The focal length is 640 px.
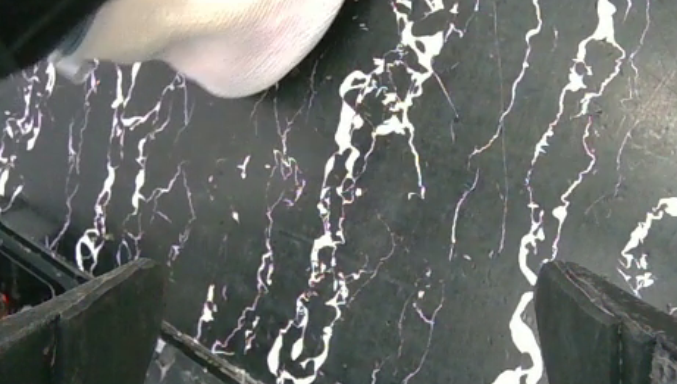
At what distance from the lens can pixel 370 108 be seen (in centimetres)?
39.0

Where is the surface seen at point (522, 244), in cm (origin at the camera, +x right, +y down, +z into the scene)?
(10.0, 2.9, 33.9)

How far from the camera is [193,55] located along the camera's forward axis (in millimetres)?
357

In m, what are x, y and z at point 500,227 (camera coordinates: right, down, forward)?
(0.089, 0.019, 0.345)

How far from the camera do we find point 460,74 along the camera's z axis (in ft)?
1.180

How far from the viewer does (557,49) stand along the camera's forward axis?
331mm

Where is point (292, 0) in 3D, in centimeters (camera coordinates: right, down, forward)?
(-2.4, -10.2, 34.3)

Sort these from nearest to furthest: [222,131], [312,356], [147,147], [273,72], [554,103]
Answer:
[554,103]
[273,72]
[312,356]
[222,131]
[147,147]

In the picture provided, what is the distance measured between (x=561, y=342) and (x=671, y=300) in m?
0.210

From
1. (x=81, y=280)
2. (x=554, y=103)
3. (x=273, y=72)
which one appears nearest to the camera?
(x=554, y=103)

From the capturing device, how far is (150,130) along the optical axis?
0.489 m

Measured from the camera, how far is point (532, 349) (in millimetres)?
334

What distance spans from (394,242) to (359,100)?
0.294 ft

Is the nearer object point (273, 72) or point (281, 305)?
point (273, 72)

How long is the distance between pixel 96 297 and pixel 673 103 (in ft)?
0.932

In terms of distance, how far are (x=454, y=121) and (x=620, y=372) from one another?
0.900 feet

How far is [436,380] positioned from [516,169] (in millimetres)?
128

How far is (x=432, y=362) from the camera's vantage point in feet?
1.195

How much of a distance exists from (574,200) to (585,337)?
22.8 centimetres

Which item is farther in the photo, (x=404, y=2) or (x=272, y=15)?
(x=404, y=2)

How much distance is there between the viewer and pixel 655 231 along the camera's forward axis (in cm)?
30.3

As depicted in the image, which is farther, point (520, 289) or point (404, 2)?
point (404, 2)

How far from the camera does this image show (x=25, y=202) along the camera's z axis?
0.567 metres
